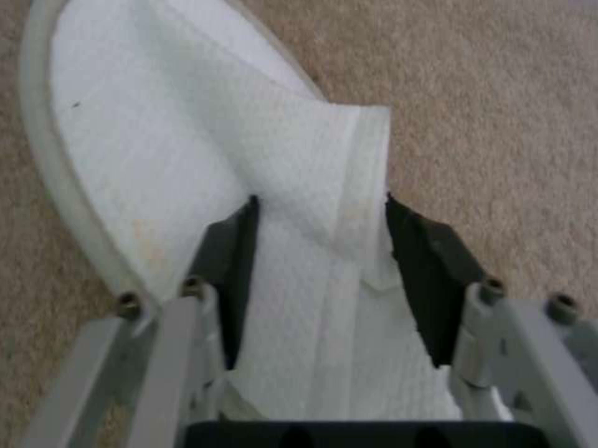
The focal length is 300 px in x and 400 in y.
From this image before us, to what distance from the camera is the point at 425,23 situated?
0.726ft

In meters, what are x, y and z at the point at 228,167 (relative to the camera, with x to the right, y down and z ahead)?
(-0.030, -0.018, 0.124)

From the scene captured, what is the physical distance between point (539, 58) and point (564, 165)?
3.34 inches

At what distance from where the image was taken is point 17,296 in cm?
10.2

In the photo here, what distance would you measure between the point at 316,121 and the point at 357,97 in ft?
0.178

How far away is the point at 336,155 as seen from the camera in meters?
0.134

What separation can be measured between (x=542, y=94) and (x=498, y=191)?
0.344 ft

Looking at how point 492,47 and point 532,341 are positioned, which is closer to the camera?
point 532,341

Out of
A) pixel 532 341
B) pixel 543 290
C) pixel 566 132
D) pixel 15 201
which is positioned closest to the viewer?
pixel 532 341

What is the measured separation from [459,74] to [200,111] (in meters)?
0.184

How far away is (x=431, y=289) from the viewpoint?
0.315 ft

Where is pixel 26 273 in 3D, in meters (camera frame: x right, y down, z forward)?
(-0.097, 0.013, 0.105)

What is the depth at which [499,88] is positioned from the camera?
222 millimetres

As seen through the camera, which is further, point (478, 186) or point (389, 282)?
point (478, 186)

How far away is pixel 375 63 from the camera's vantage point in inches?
7.53

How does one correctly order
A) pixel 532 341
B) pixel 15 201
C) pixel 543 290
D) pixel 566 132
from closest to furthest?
pixel 532 341, pixel 15 201, pixel 543 290, pixel 566 132

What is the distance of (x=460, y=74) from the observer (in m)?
0.214

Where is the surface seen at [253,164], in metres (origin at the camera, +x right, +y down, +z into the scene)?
(-0.020, -0.018, 0.123)

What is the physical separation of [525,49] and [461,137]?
0.410 feet

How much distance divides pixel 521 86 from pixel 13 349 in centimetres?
31.5

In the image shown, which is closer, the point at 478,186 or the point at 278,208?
the point at 278,208

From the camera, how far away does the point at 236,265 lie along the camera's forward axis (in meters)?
0.090

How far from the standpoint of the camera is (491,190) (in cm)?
18.5
